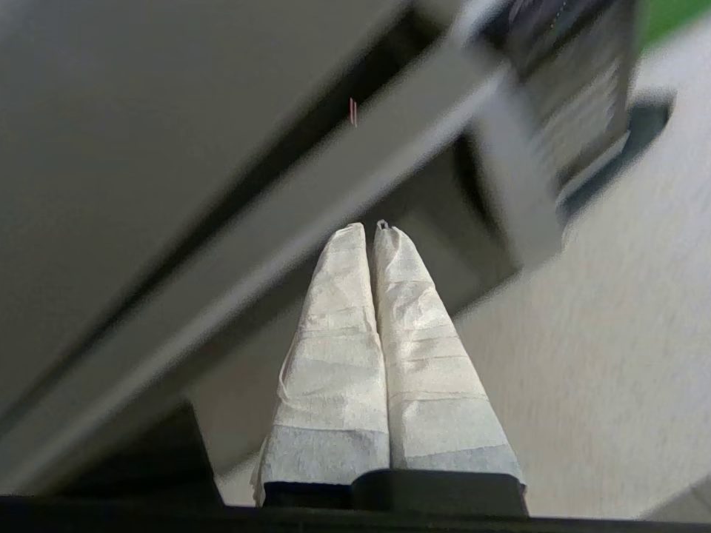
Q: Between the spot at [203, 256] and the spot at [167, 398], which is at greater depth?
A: The spot at [167, 398]
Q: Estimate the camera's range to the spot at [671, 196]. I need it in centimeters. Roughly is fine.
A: 40 centimeters
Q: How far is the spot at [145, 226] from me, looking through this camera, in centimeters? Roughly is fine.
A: 24 centimeters
